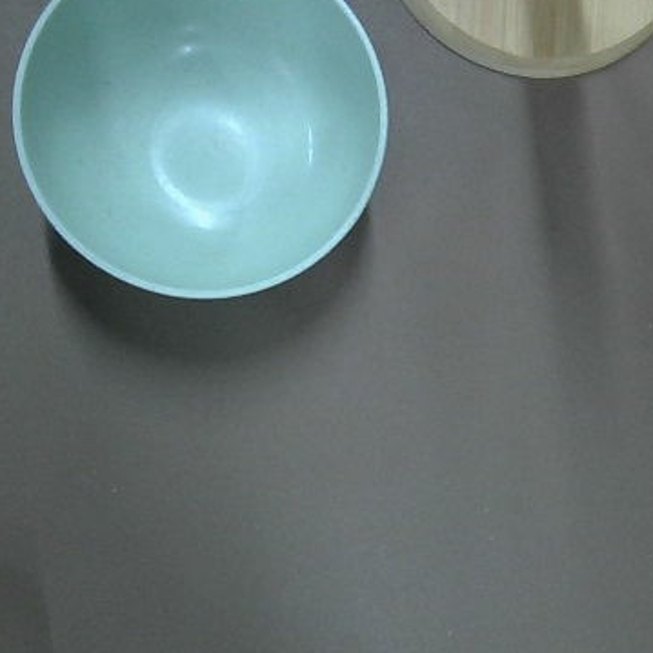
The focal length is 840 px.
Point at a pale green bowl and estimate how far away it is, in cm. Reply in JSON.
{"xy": [199, 111], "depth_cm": 35.0}
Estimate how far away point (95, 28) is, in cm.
31.7
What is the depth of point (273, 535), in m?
0.356
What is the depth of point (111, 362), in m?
0.352
